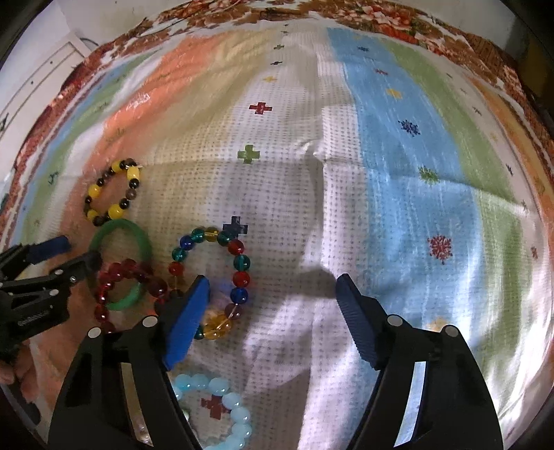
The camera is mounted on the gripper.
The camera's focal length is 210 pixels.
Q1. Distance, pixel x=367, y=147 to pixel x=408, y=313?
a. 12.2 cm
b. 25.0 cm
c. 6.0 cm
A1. a. 12.2 cm

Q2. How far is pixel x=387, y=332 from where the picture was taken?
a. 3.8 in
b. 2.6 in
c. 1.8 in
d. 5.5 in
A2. b. 2.6 in

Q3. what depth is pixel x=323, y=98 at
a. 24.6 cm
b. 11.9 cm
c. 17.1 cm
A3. c. 17.1 cm

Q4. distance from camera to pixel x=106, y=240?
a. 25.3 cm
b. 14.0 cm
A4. b. 14.0 cm

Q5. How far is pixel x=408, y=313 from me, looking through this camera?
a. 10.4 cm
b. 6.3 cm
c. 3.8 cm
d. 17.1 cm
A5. a. 10.4 cm

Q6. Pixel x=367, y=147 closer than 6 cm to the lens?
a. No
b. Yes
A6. a. No

